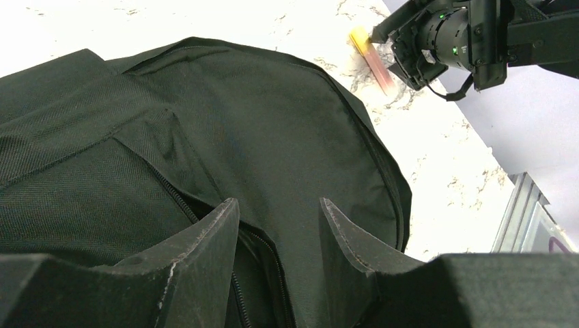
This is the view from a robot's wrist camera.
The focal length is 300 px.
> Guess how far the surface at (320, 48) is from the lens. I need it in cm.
42.2
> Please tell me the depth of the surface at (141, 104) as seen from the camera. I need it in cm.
21.7
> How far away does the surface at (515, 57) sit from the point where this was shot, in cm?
23.8
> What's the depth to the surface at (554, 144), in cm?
53.2
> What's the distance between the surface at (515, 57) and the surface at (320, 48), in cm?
24.6
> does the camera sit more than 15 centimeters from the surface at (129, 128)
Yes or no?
yes
